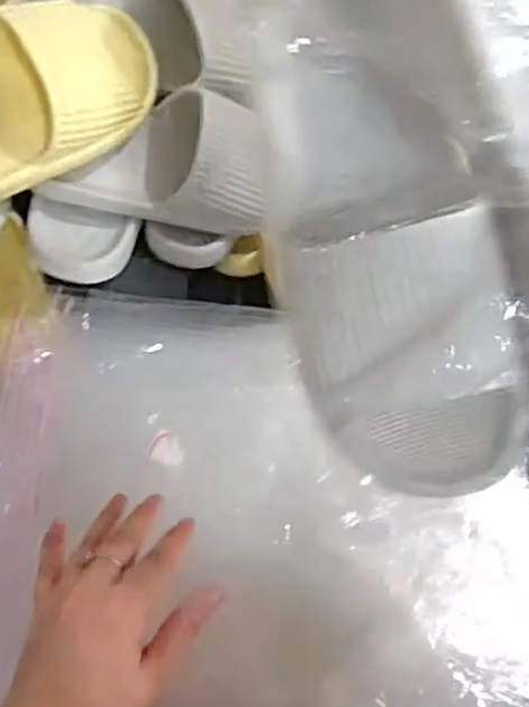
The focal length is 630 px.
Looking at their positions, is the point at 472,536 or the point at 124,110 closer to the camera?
the point at 472,536

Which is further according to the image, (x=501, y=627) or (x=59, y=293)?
(x=59, y=293)

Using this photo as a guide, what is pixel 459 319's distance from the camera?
0.282 m

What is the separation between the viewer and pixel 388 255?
0.275m

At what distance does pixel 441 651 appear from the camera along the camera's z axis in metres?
0.395

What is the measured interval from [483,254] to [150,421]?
1.055 ft

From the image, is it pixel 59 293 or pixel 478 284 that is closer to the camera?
pixel 478 284

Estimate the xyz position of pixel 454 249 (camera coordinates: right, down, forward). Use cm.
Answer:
(8.1, -4.2, 26.9)

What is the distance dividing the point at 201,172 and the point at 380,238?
1.123ft

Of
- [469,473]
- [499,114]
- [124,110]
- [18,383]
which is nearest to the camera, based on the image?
[499,114]

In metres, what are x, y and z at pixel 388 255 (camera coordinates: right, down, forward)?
(0.054, -0.040, 0.275)

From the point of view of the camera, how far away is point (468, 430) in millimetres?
308

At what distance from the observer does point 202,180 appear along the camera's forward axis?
587mm

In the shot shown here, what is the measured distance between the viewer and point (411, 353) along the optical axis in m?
0.292

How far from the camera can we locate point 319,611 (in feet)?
1.366

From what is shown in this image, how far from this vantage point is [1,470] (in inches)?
18.65

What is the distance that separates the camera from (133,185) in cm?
60.7

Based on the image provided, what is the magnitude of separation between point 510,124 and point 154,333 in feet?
1.160

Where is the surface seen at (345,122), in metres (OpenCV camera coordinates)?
(0.042, -0.110, 0.330)

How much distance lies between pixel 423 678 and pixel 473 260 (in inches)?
11.09

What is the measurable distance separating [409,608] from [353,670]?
0.058 metres

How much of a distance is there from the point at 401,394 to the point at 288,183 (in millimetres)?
126

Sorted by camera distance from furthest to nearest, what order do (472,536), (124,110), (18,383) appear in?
(124,110) > (18,383) > (472,536)
